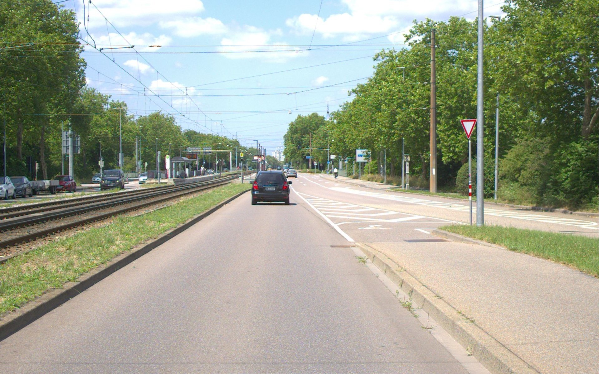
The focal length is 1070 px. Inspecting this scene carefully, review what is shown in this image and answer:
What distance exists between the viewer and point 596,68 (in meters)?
42.3

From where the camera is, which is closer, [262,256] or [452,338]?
[452,338]

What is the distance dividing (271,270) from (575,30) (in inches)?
1168

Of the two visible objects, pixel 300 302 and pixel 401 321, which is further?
pixel 300 302

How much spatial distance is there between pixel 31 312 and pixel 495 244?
11.0 metres

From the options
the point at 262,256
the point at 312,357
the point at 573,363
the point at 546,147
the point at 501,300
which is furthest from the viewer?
the point at 546,147

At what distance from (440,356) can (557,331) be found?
108 cm

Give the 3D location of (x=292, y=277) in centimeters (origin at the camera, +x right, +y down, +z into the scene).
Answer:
(-7, 133, 1512)

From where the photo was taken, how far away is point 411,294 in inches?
516

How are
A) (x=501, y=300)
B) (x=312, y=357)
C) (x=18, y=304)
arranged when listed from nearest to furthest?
(x=312, y=357)
(x=18, y=304)
(x=501, y=300)

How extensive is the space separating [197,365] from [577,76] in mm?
43998

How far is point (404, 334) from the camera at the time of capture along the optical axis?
9927 millimetres

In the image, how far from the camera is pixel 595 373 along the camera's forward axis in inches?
284

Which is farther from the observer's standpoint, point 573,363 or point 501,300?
point 501,300

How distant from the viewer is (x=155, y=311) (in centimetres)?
1134

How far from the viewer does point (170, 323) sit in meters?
10.5

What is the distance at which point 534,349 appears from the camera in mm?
8211

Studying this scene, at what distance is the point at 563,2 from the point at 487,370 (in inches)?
1575

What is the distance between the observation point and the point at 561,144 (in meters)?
53.6

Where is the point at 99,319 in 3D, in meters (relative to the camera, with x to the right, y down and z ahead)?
(-1.99, 1.37, 10.74)

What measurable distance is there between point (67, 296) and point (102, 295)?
0.79m

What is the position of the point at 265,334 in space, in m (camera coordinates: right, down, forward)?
(-0.29, 1.39, 9.86)

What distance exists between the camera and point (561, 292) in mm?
11559
